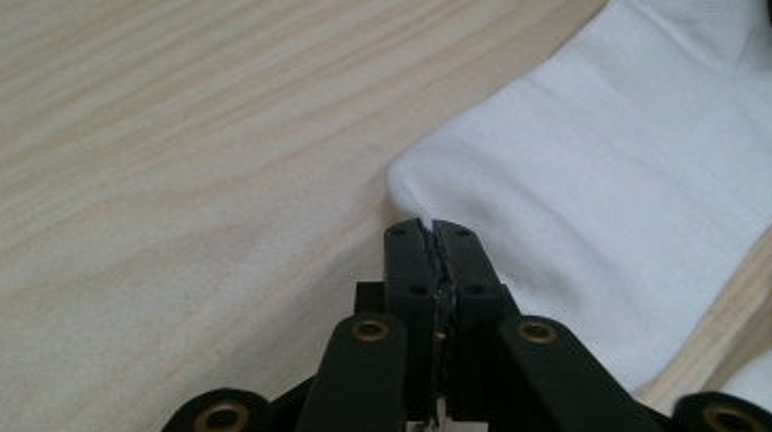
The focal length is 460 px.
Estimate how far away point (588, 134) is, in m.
0.14
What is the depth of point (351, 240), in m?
0.12
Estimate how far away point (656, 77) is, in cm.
15.1
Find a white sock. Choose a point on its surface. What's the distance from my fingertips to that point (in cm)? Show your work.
Where the fingertips would meet: pixel (427, 267), depth ≈ 11.4 cm
White sock: pixel (620, 172), depth ≈ 13.5 cm
Forward = object depth - fingertip depth = 13.5 - 11.4 = 2.1 cm
Right of the fingertips ≈ 5.8 cm
Down from the fingertips ≈ -2.7 cm
Distance = √(forward² + right² + down²) = √(2.1² + 5.8² + (-2.7)²) = 6.7 cm
